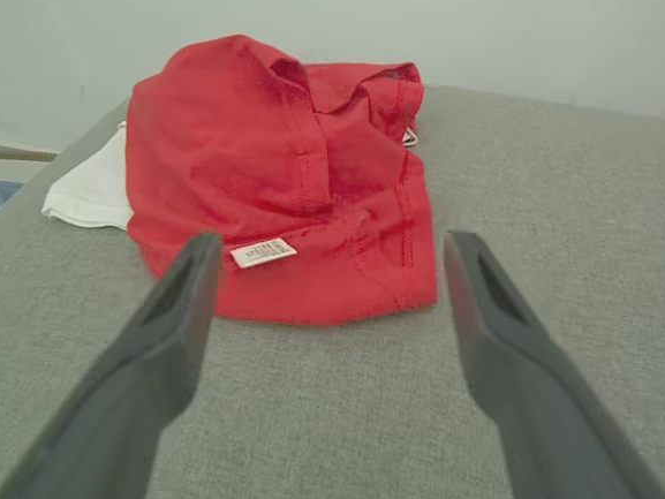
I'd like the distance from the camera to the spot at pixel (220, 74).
Approximately 31.6 cm
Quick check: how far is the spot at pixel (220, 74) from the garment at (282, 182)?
Approximately 7.4 cm
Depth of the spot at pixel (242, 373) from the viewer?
Approximately 26.5 cm
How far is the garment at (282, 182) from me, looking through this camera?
Approximately 31.1 cm
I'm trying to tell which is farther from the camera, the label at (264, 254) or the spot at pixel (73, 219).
The spot at pixel (73, 219)
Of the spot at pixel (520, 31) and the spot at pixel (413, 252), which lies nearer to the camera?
The spot at pixel (413, 252)
